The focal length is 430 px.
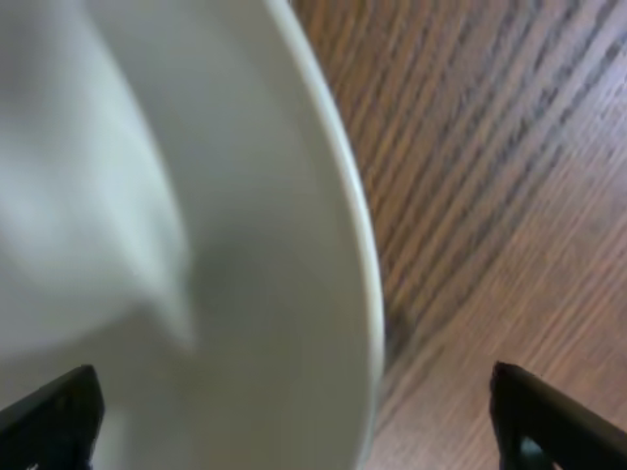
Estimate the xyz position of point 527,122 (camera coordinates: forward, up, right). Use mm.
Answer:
(95, 25, 46)

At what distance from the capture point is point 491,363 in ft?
0.391

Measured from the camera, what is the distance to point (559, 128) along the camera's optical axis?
9.6 cm

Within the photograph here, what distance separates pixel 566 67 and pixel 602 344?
0.074 m

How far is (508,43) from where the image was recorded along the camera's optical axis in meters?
0.089

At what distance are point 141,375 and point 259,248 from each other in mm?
51

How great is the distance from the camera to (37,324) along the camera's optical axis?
111 millimetres

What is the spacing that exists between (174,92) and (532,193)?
0.274 feet

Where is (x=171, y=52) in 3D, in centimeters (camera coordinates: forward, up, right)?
(8.4, 3.7, -2.9)

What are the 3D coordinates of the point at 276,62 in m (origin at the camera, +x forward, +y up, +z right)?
(0.085, 0.035, -0.008)

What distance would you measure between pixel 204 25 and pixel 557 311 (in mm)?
109

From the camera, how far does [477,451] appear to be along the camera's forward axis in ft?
0.432

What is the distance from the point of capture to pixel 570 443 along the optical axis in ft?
0.220

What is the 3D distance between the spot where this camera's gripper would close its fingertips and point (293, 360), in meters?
0.013

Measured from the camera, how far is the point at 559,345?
0.117 metres

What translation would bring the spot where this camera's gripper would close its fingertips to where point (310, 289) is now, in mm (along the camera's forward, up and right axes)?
(6, 22, 5)

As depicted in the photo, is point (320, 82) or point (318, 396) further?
point (318, 396)

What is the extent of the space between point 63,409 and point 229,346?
0.136 ft

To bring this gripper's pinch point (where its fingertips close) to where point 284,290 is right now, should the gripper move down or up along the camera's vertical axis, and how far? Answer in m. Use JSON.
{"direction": "up", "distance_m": 0.021}

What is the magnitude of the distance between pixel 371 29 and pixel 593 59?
46 mm

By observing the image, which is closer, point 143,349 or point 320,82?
point 320,82

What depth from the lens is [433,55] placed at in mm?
89

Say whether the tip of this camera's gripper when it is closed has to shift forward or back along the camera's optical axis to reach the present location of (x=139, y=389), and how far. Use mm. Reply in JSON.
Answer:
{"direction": "forward", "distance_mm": 20}

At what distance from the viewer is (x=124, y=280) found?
103mm
